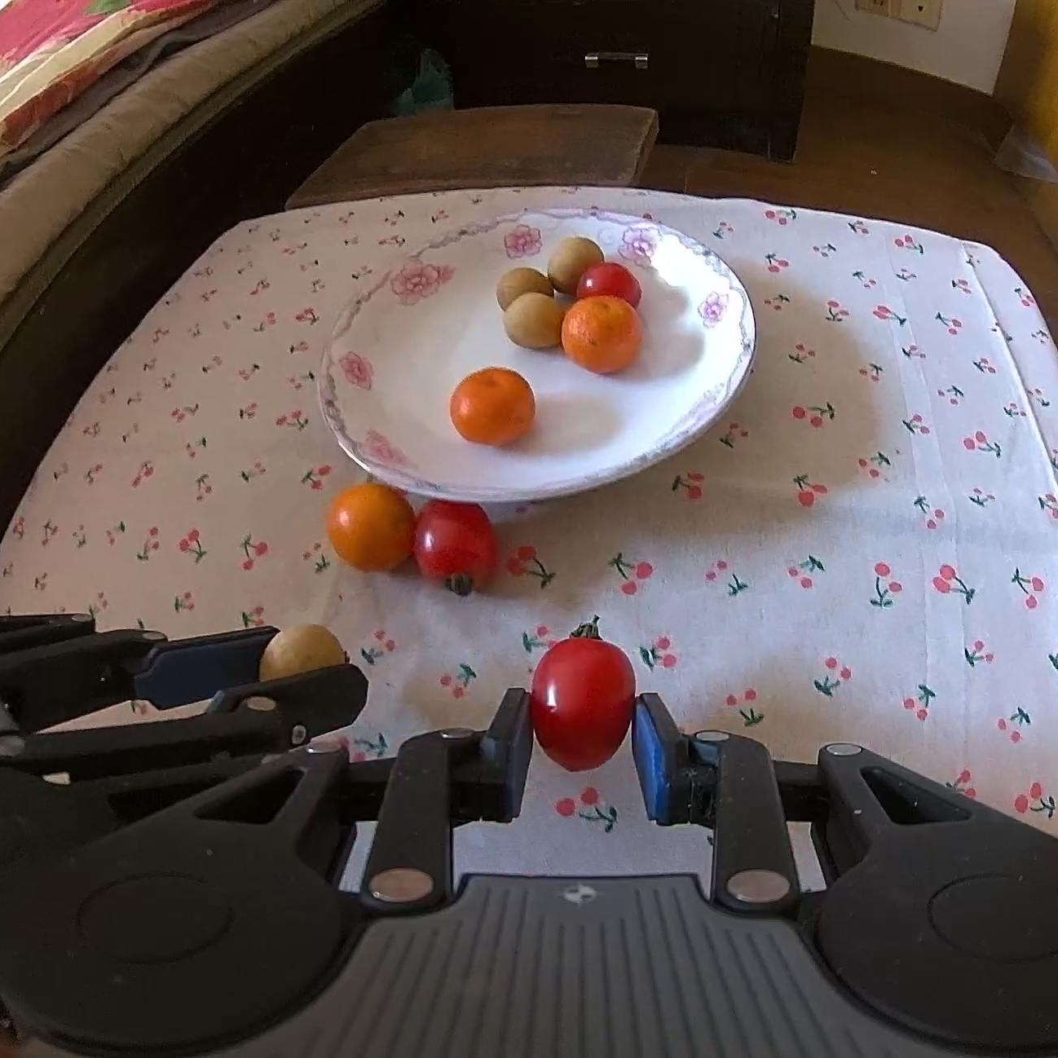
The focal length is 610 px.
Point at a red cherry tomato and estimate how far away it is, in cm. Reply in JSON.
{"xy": [452, 533], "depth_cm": 20.0}
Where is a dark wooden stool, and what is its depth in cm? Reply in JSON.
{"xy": [507, 143], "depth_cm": 37.8}
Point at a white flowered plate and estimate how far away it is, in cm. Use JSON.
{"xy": [425, 324], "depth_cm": 27.3}
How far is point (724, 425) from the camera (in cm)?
24.1
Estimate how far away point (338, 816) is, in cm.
7.9
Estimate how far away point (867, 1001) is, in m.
0.038
